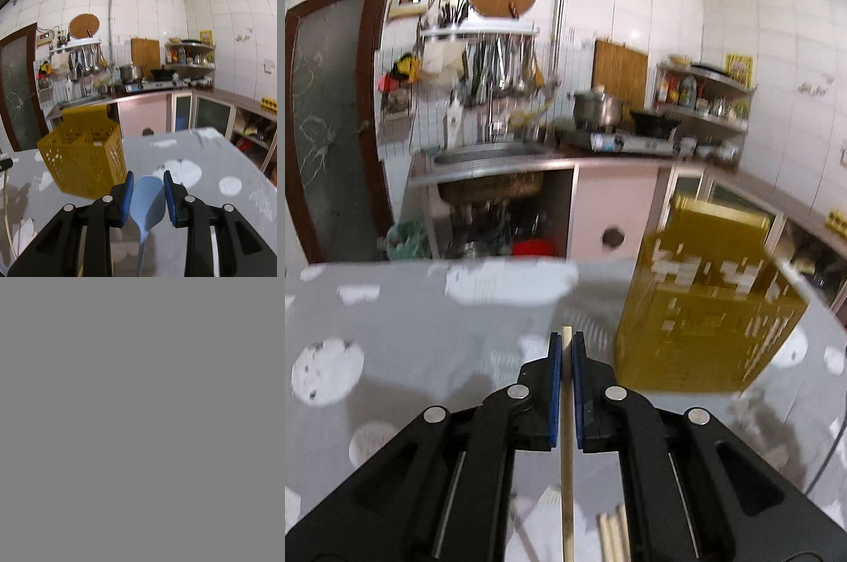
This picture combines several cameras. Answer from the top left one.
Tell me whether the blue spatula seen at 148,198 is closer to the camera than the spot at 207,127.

Yes

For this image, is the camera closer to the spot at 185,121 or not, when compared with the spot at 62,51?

No

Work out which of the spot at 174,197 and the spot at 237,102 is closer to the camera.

The spot at 174,197

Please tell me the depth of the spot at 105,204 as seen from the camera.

6.8 cm

